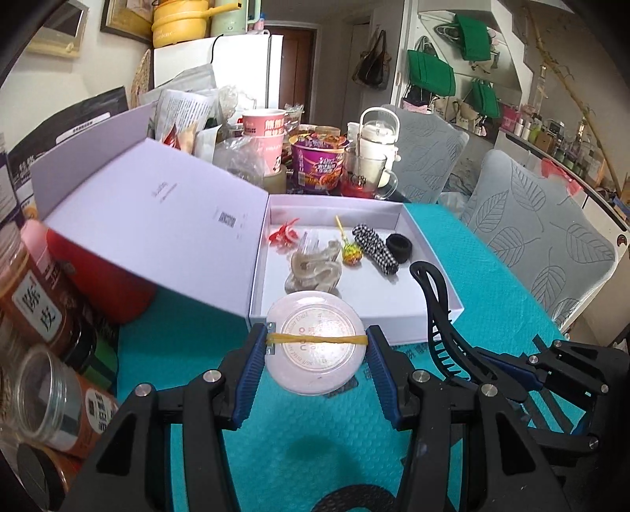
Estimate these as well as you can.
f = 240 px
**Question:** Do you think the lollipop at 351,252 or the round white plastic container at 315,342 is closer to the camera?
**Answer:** In this photo, of the lollipop at 351,252 and the round white plastic container at 315,342, the one closer to the camera is the round white plastic container.

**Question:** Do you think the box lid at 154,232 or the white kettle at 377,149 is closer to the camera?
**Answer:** In this photo, of the box lid at 154,232 and the white kettle at 377,149, the one closer to the camera is the box lid.

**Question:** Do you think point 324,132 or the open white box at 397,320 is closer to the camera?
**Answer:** In this photo, of point 324,132 and the open white box at 397,320, the one closer to the camera is the open white box at 397,320.

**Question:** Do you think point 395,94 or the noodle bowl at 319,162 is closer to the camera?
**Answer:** In this photo, of point 395,94 and the noodle bowl at 319,162, the one closer to the camera is the noodle bowl at 319,162.

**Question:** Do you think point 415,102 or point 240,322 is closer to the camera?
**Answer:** In this photo, of point 415,102 and point 240,322, the one closer to the camera is point 240,322.

